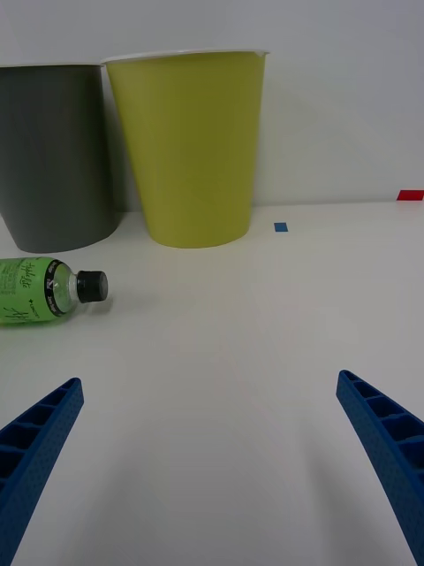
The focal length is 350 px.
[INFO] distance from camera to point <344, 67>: 0.505 meters.
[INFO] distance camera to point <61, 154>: 0.432 meters.
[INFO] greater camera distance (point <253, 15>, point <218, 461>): Point <253, 15>.
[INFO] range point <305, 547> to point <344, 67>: 0.580 meters.
